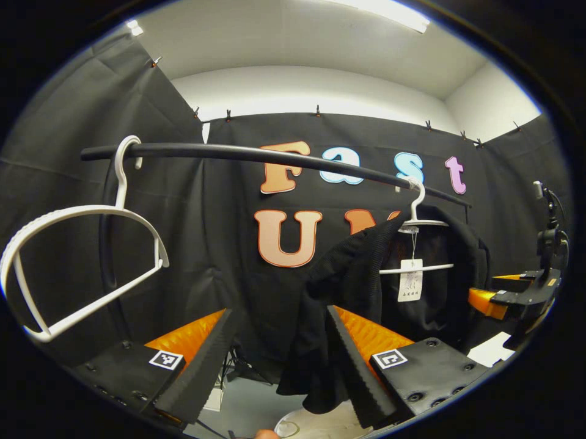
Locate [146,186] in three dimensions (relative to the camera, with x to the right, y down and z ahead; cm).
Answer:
(-56.8, -15.1, 60.0)

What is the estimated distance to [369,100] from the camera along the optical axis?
1.200m

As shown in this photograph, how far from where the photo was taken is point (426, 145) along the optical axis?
3.432ft

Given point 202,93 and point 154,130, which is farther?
point 202,93

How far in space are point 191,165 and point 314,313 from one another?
42.35 inches

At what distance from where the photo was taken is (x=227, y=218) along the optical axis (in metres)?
1.111

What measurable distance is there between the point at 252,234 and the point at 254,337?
2.395 ft

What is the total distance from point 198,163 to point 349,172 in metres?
1.110

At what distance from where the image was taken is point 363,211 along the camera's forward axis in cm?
101.1

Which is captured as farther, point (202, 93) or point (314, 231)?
point (202, 93)

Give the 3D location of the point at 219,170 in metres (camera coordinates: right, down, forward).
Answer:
(-0.463, -0.361, 1.147)

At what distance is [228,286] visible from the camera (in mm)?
1025

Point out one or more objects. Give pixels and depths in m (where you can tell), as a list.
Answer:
- empty hanger (73, 267)
- black jacket (360, 286): 0.315 m
- black rail (256, 154): 0.224 m

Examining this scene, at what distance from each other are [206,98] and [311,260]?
1.726 meters

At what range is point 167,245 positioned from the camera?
74.8cm

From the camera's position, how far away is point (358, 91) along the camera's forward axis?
48.82 inches

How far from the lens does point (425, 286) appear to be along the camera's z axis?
312 millimetres
